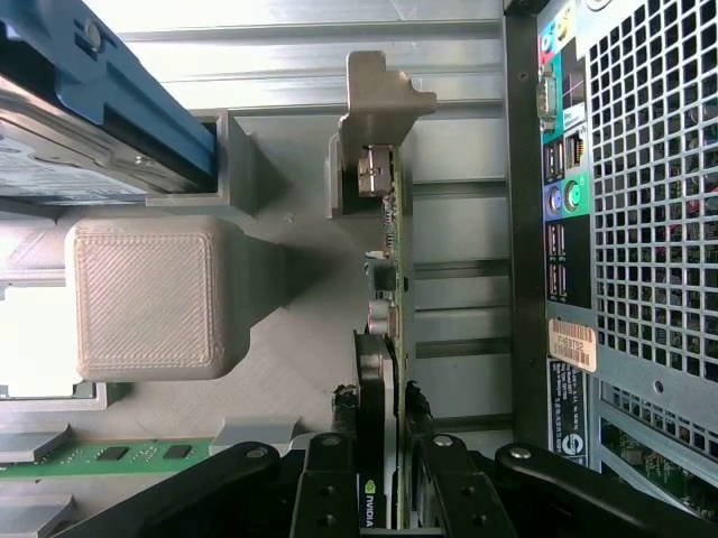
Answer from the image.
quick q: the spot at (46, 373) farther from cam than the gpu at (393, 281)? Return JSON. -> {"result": true}
